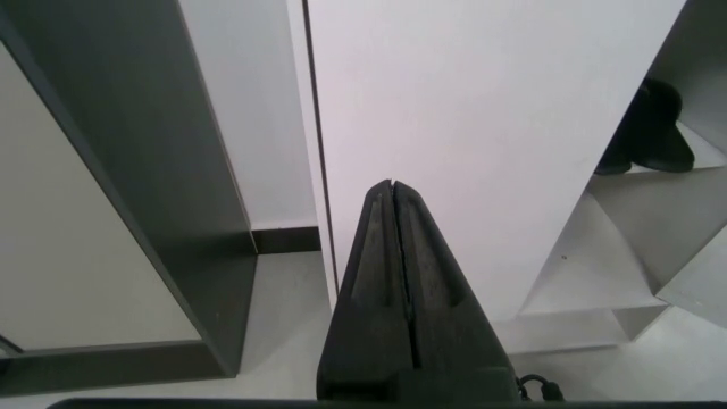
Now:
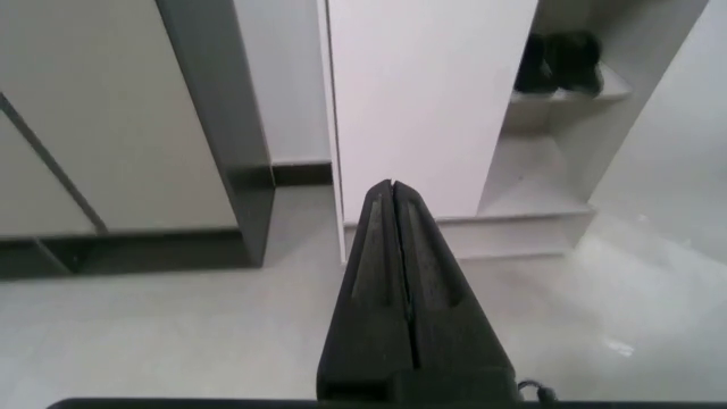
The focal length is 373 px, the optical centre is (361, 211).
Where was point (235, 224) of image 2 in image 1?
[194, 335]
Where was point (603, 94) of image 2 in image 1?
[695, 168]
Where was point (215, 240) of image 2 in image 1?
[175, 349]
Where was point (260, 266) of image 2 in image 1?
[236, 373]
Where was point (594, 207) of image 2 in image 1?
[666, 299]
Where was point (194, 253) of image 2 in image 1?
[150, 361]
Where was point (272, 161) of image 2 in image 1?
[251, 225]
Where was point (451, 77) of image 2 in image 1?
[503, 172]
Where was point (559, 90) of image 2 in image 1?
[634, 166]
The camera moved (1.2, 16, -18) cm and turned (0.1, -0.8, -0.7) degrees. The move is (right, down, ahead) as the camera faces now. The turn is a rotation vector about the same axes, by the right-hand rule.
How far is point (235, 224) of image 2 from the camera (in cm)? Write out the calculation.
Same point in image 1: (194, 335)
Lens distortion: small
With the camera's turn undone = (194, 335) rotated by (-0.1, 0.8, 0.7) degrees = (199, 333)
Disparity in y = 333 - 224 = 109 px
Pixels from centre = 333 - 211 = 122 px
Depth = (focal length * move down - pixels from centre * move ahead) / disparity = (373 * 16 - 122 * (-18)) / 109 = (5968 - (-2196)) / 109 = 8164 / 109 = 74.9 cm
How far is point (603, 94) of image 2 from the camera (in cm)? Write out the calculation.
Same point in image 1: (695, 168)
Lens distortion: small
With the camera's turn undone = (695, 168) rotated by (-0.1, 0.8, 0.7) degrees = (705, 172)
Disparity in x = 705 - 603 = 102 px
Pixels from centre = 705 - 361 = 344 px
Depth = (focal length * move right - pixels from centre * move ahead) / disparity = (373 * 1.2 - 344 * (-18)) / 102 = (447.6 - (-6192)) / 102 = 6639.6 / 102 = 65.1 cm
